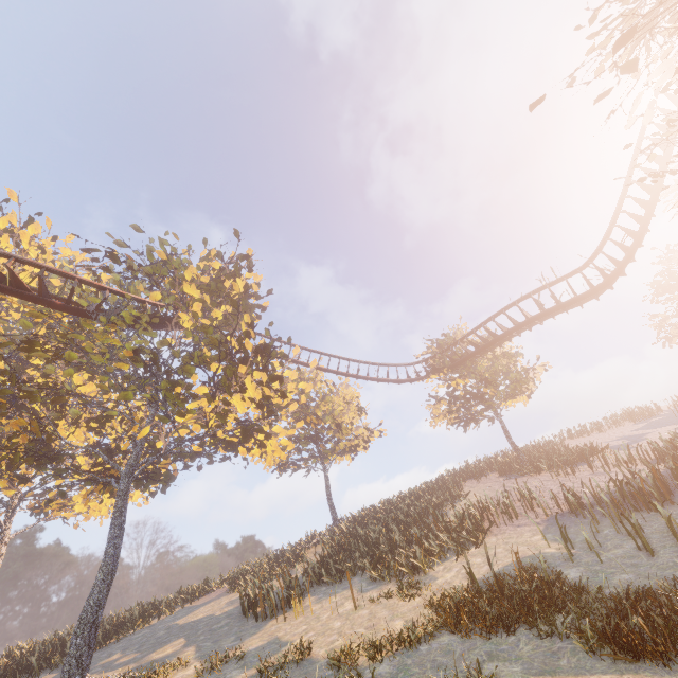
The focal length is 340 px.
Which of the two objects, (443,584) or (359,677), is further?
(443,584)

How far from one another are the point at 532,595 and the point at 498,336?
1707 centimetres

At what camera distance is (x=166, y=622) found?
61.1ft

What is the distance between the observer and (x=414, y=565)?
42.7ft

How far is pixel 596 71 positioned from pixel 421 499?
82.1 feet

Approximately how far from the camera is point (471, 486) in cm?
2498

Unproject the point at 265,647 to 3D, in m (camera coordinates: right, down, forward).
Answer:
(-2.21, 9.25, 10.16)

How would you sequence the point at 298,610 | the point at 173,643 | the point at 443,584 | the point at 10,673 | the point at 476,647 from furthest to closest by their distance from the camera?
the point at 10,673 > the point at 173,643 > the point at 298,610 > the point at 443,584 > the point at 476,647

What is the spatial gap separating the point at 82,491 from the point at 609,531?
34467mm

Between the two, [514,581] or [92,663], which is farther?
[92,663]

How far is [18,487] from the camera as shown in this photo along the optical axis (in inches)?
914

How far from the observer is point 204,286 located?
19.1 metres

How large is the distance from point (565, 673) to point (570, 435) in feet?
113

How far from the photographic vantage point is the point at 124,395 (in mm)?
13516

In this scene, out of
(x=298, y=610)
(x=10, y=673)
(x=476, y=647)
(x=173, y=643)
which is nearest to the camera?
(x=476, y=647)

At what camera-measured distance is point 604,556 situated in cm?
856

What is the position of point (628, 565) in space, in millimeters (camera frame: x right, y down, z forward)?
(6600, 5152, 7723)

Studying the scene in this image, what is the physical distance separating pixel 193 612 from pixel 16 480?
546 inches

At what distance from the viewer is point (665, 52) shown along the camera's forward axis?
9.50m

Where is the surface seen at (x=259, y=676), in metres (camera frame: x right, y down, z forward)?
(-1.96, 8.29, 8.33)

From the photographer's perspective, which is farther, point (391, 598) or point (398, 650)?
point (391, 598)

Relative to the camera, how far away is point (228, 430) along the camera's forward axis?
54.8ft

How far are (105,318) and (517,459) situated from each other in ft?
91.4
